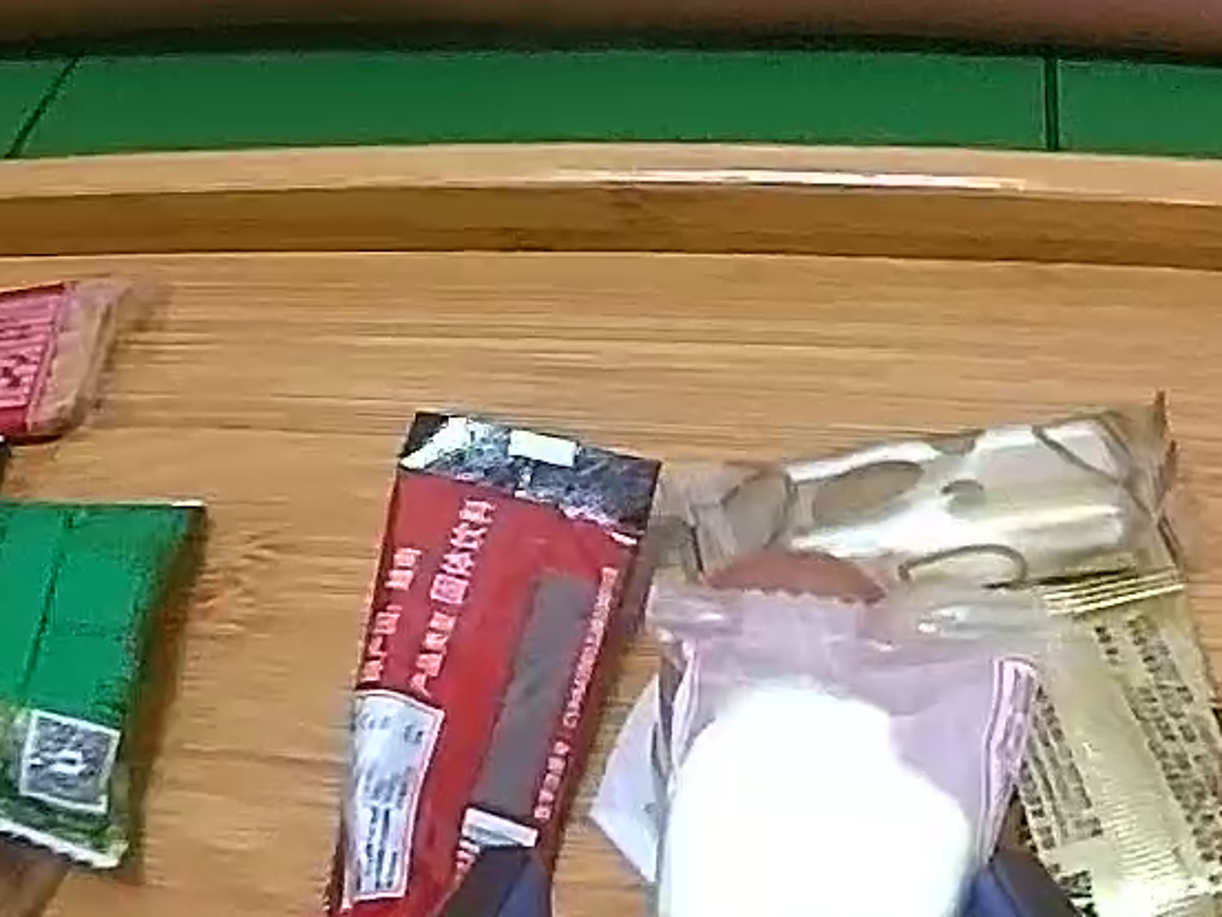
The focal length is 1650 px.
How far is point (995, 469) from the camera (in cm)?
23.4
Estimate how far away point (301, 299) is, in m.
0.290
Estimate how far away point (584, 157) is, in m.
0.285
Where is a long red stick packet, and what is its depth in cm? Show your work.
Position in the image: (507, 560)
Edges: (359, 667), (591, 723)
Span in pixels = √((591 − 359)² + (723 − 667)²) = 239 px
Physical span ≈ 3.2 cm
Distance from the camera = focal length × physical span ÷ span in pixels = 1650 × 3.2 ÷ 239 = 22.1 cm
